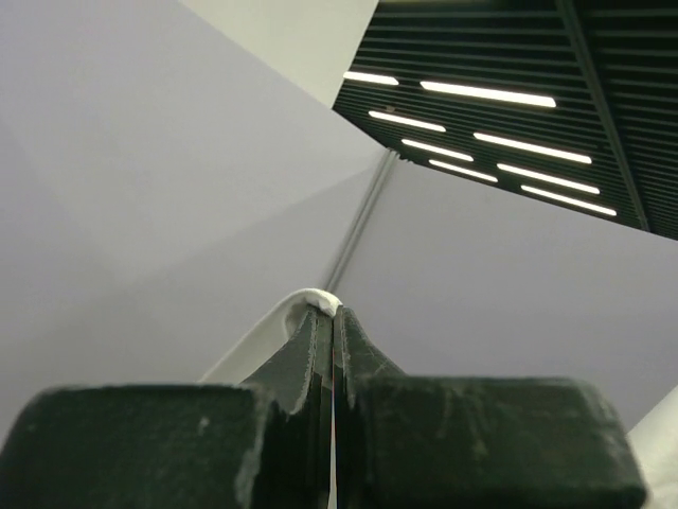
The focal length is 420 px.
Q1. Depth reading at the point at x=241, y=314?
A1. 42.9 in.

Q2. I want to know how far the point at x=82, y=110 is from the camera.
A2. 26.9 in.

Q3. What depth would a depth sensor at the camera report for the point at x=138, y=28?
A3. 27.0 in.

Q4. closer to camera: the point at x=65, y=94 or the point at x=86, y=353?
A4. The point at x=65, y=94.

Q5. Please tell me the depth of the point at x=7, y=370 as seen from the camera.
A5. 29.8 in.

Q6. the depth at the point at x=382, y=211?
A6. 47.6 in.

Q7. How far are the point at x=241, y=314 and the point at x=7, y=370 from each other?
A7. 19.2 in.

